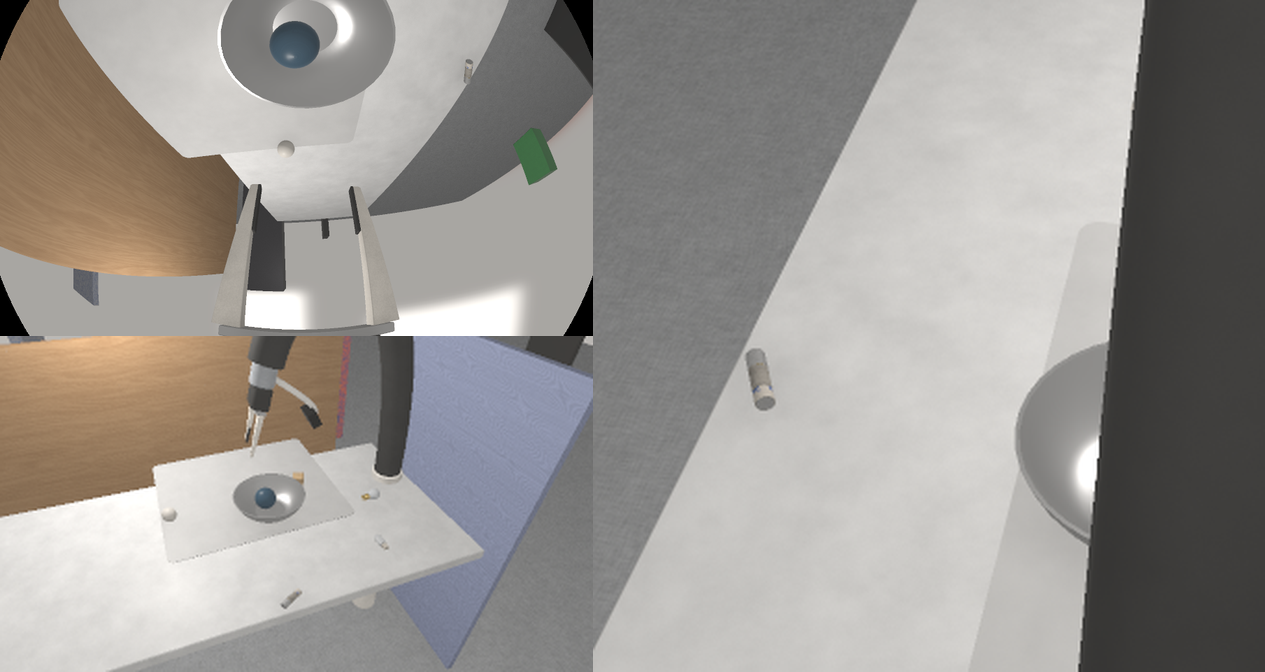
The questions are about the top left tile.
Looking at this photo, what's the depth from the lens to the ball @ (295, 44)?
167 mm
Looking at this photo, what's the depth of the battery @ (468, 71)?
213 mm
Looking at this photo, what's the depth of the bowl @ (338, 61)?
231 mm
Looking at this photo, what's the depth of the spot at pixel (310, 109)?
337 mm
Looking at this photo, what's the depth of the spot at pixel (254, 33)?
190 mm
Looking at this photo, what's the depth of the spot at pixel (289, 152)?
403 mm
